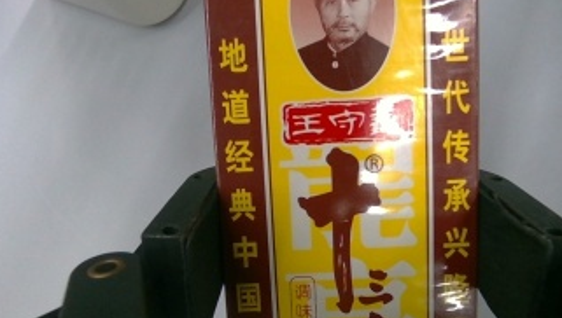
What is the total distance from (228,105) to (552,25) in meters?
0.140

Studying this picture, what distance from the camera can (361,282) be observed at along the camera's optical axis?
76 millimetres

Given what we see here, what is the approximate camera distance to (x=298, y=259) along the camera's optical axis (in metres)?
0.077

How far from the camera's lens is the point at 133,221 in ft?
0.622

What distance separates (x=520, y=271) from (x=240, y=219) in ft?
0.174

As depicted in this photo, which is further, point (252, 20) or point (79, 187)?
point (79, 187)

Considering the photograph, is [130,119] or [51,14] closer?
[130,119]

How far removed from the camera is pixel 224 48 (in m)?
0.075

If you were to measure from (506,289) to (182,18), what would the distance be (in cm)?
20.2

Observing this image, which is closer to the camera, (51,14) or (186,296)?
(186,296)

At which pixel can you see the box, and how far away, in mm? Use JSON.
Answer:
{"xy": [344, 179], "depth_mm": 75}

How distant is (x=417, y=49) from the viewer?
0.241ft

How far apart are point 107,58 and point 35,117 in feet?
0.190

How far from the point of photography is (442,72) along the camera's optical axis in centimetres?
7.3

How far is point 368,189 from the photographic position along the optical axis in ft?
0.247

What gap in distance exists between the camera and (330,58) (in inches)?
2.93

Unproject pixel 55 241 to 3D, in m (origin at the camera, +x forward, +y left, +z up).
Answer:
(0.204, 0.118, -0.044)

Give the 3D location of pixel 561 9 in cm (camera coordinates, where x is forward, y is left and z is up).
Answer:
(14.3, -10.9, 5.9)
